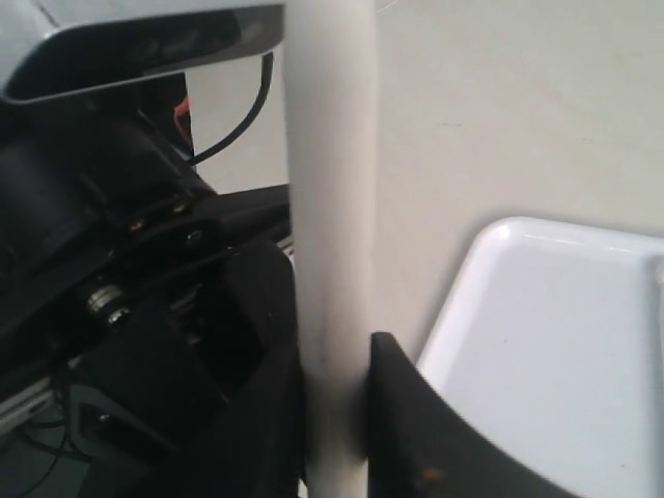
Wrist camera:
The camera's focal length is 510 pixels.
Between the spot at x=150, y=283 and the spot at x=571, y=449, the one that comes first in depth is the spot at x=150, y=283.
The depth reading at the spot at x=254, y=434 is 8cm.
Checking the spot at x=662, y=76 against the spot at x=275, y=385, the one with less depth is the spot at x=275, y=385.
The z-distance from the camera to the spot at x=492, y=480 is 6cm.
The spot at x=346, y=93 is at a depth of 7cm.
